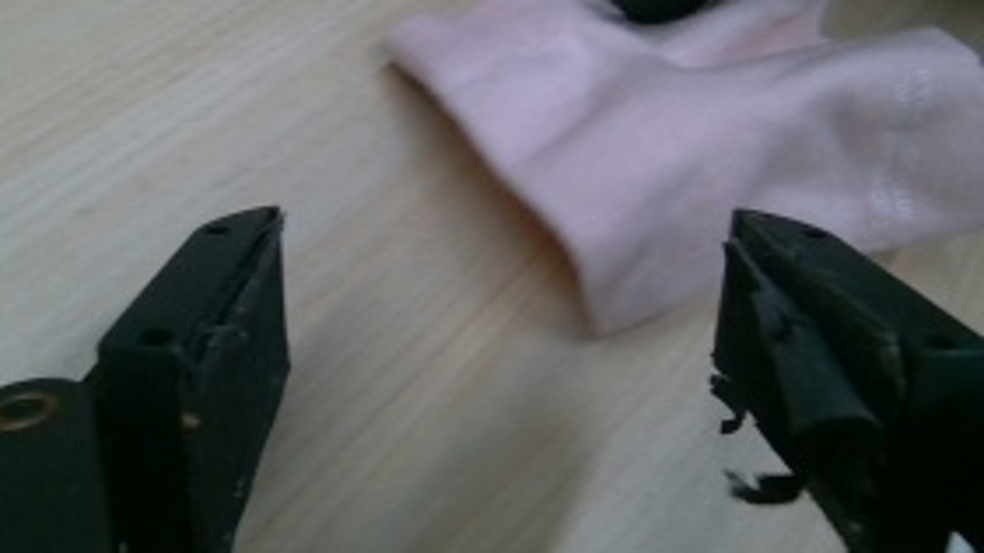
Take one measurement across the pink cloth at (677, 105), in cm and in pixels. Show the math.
Real span ≈ 8.1 cm
Endpoints: (488, 161), (935, 31)
Span in pixels = √((935 - 488)² + (161 - 31)²) = 466 px
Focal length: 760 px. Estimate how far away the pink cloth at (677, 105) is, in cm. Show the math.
Distance from the camera = focal length × real span / span in pixels = 760 × 8.1 / 466 = 13.2 cm
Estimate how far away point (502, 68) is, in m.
0.14
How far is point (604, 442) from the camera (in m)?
0.12
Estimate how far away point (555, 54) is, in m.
0.14
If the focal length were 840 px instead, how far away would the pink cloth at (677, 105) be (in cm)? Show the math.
Distance from the camera = focal length × real span / span in pixels = 840 × 8.1 / 466 = 14.6 cm
